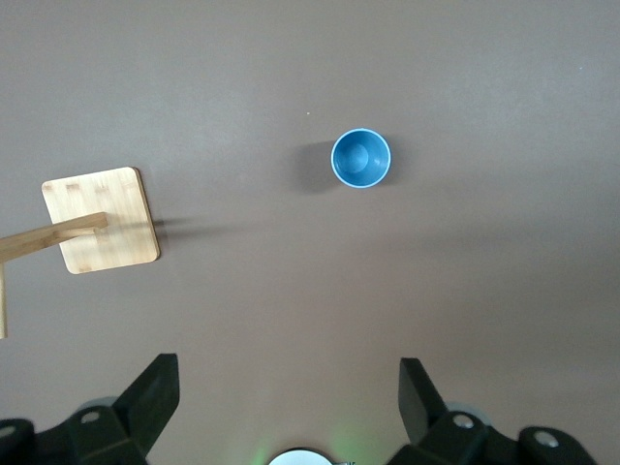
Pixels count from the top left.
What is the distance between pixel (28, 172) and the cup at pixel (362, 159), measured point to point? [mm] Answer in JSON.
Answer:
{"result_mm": 545}
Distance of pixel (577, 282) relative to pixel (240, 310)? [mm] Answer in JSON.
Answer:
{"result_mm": 589}
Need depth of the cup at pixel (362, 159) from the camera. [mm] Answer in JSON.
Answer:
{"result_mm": 597}
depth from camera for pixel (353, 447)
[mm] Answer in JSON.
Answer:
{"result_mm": 719}
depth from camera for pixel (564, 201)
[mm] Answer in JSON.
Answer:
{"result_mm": 617}
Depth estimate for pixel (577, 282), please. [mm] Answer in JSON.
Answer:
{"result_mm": 646}
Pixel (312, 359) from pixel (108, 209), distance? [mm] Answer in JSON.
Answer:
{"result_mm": 432}
